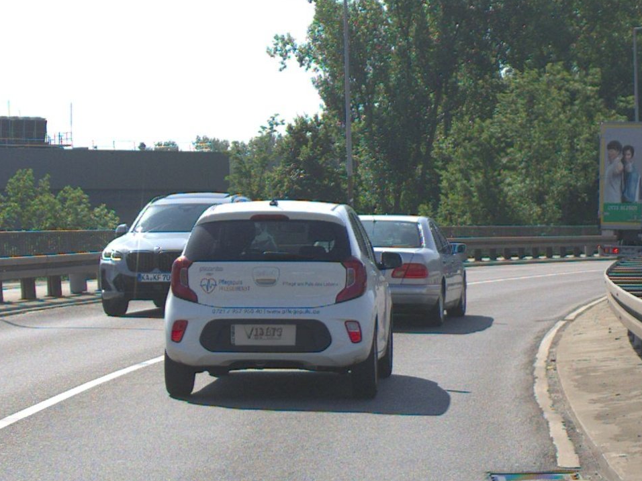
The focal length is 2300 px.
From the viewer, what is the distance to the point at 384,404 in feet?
54.1

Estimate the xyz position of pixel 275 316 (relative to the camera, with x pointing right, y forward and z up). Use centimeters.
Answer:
(-32, 1644, -54)

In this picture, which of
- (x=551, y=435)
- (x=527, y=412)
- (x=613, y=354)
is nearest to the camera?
(x=551, y=435)

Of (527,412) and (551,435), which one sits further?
(527,412)

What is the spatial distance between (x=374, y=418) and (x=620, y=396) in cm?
202

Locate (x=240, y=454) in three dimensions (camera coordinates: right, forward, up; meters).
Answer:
(-0.46, 13.15, -1.22)

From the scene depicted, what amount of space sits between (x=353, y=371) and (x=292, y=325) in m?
0.58

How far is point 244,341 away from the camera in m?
16.5

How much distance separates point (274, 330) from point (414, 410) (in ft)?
3.83

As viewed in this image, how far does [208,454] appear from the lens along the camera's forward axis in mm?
13085

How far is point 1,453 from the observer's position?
509 inches

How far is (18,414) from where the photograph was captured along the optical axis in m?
15.3

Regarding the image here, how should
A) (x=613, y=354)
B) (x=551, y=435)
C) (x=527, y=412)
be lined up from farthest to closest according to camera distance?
(x=613, y=354) > (x=527, y=412) > (x=551, y=435)

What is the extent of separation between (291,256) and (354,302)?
57 cm

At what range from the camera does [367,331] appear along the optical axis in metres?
16.5

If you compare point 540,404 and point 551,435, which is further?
point 540,404

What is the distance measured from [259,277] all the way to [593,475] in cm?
457

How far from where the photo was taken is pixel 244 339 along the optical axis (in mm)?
16514

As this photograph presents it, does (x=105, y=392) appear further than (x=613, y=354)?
No

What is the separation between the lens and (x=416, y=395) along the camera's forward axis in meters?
17.3

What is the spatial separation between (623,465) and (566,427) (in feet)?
6.30

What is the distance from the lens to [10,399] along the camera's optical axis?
53.7ft

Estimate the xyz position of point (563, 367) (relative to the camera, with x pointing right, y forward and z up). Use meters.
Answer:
(2.12, 20.25, -1.11)
